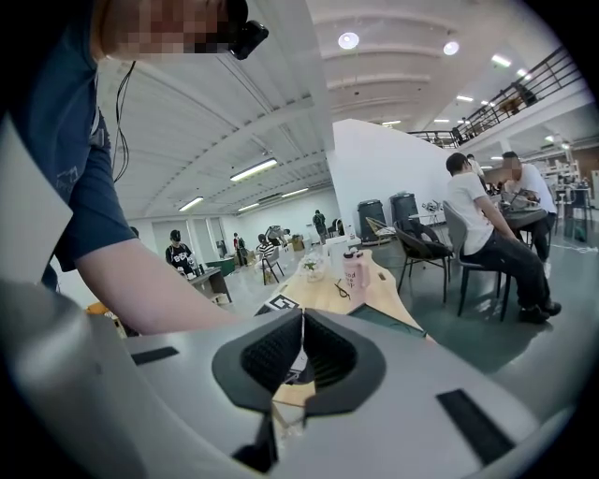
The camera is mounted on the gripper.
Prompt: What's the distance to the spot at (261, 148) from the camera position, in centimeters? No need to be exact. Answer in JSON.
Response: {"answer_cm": 258}

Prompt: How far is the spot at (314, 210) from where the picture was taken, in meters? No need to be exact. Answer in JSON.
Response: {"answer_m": 5.17}

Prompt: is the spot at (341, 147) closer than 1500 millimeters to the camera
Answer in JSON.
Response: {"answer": false}

